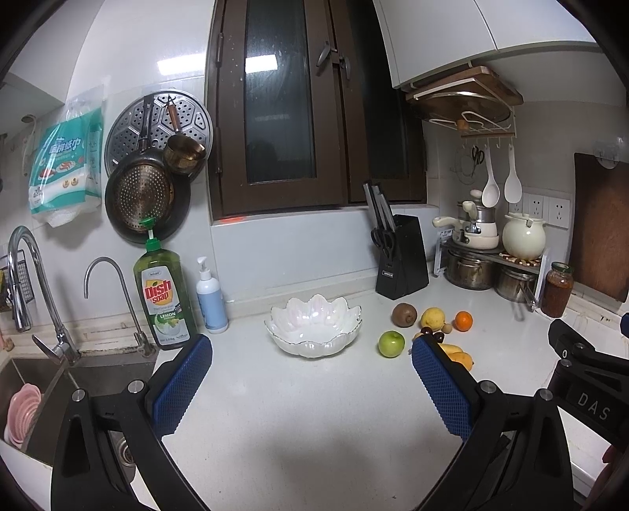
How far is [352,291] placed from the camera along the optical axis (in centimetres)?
72.2

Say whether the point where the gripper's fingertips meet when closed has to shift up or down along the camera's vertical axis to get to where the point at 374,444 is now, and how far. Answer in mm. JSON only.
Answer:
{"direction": "down", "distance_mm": 200}

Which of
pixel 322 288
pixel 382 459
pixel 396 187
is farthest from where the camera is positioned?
pixel 396 187

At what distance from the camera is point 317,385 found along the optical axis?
37.7cm

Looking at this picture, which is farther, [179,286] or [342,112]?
[342,112]

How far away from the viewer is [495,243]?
0.61 m

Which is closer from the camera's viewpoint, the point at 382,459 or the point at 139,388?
the point at 139,388

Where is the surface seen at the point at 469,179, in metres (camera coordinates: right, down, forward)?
(0.566, -0.315, 0.691)

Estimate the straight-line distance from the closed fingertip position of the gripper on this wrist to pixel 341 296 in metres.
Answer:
0.59

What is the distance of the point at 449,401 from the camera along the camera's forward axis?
0.224ft

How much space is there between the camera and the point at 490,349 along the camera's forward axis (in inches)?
15.10

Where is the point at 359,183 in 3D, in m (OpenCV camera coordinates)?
(0.151, -0.265, 0.722)

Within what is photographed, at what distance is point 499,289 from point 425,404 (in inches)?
21.30

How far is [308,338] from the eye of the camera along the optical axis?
0.51 metres

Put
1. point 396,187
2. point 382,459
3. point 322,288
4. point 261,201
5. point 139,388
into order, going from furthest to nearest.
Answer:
1. point 396,187
2. point 322,288
3. point 261,201
4. point 382,459
5. point 139,388

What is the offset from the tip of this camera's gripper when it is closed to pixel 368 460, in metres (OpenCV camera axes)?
(0.071, 0.207, 0.095)

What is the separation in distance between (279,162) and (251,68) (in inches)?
12.43

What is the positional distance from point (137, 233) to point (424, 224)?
867mm

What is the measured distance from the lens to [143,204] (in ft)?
1.41

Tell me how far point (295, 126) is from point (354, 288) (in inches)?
19.89

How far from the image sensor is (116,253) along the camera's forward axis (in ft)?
1.50

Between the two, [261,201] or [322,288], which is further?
[322,288]

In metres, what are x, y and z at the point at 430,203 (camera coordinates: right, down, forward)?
(0.460, -0.244, 0.830)

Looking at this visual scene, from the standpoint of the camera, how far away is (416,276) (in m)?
0.68

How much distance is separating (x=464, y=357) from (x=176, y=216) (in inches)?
25.62

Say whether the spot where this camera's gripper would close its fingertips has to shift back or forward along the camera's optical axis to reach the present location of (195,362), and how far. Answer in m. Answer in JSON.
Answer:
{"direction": "back", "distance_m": 0.041}

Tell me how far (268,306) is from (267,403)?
327mm
